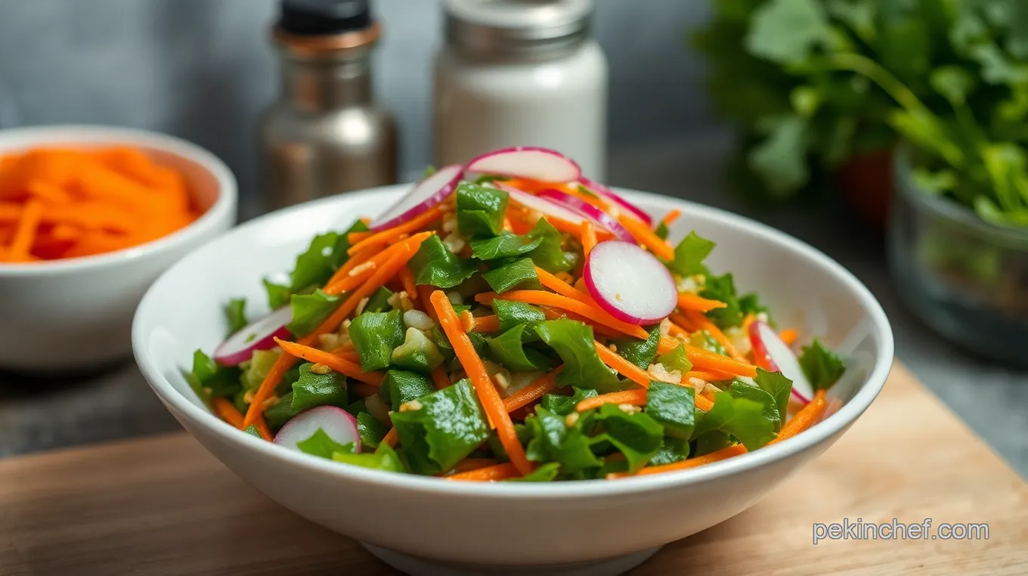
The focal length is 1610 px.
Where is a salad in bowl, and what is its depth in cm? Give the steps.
Location: (511, 337)
Edge pixels: (197, 353), (840, 363)
Size in the image = √((840 − 197)² + (363 − 353)²) = 643 px
True size ≈ 18.9 cm
Distance = focal length × true size / size in the image = 1610 × 18.9 / 643 = 47.3 cm
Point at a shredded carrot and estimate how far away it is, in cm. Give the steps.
Location: (480, 381)
Edge pixels: (435, 292), (525, 473)
Size in the image = √((525 − 435)² + (473 − 292)²) = 202 px
True size ≈ 5.7 cm
Distance = focal length × true size / size in the image = 1610 × 5.7 / 202 = 45.4 cm
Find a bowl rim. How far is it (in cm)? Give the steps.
Location: (543, 487)
Edge pixels: (157, 395), (887, 374)
Size in the image = √((887 − 157)² + (395 − 374)²) = 730 px
True size ≈ 19.4 cm
Distance = focal length × true size / size in the image = 1610 × 19.4 / 730 = 42.8 cm
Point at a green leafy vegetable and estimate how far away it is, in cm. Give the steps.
Location: (441, 429)
Edge pixels: (407, 459), (477, 399)
Size in the image = √((477 − 407)² + (459 − 399)²) = 92 px
True size ≈ 2.5 cm
Distance = focal length × true size / size in the image = 1610 × 2.5 / 92 = 43.8 cm
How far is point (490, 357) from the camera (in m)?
0.47
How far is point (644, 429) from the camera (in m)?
0.44
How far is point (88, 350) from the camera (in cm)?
60.0
